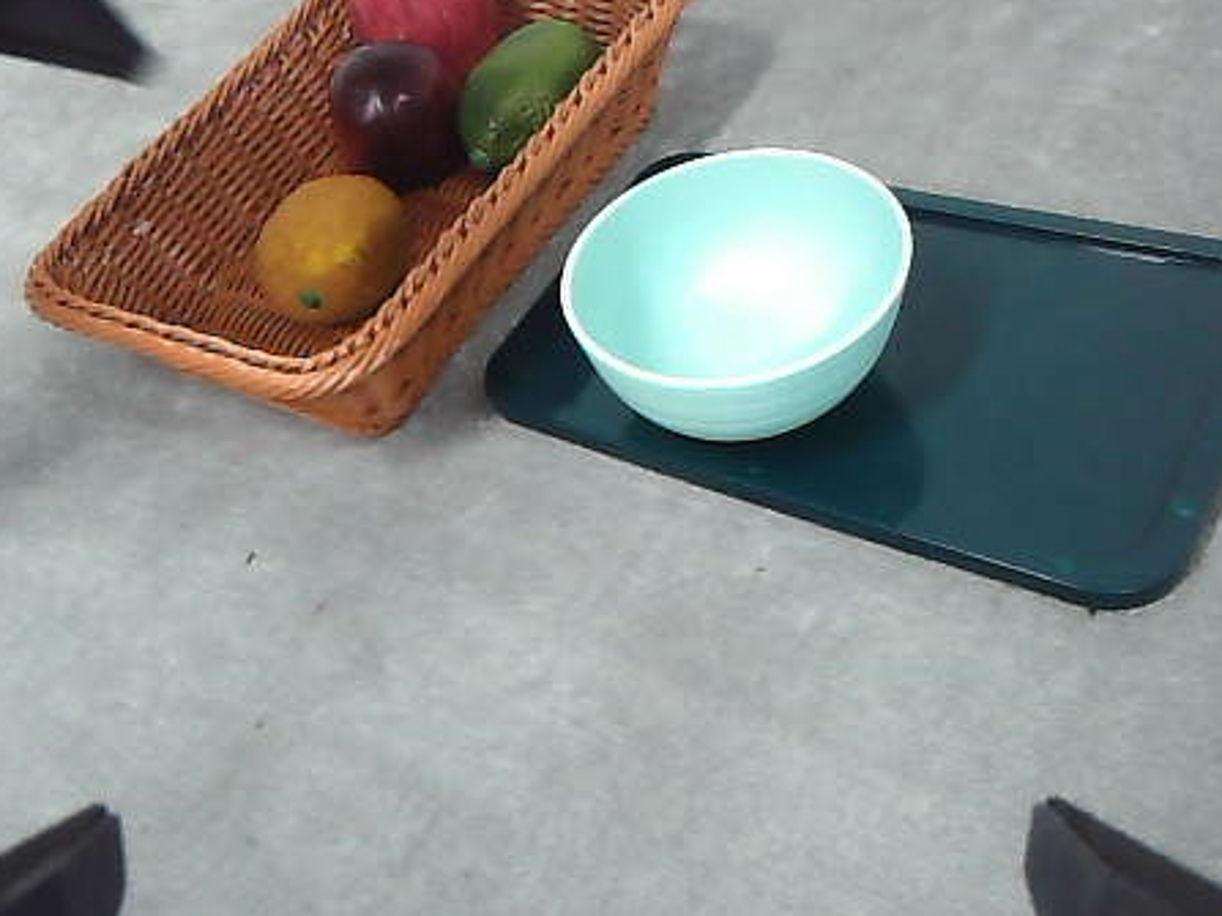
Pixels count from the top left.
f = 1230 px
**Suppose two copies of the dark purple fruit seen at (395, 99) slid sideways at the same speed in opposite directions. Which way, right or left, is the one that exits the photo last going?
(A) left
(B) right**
B

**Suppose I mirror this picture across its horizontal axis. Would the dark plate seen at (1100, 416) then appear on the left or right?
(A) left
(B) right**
B

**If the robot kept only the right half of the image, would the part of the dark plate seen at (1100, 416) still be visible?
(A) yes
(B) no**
A

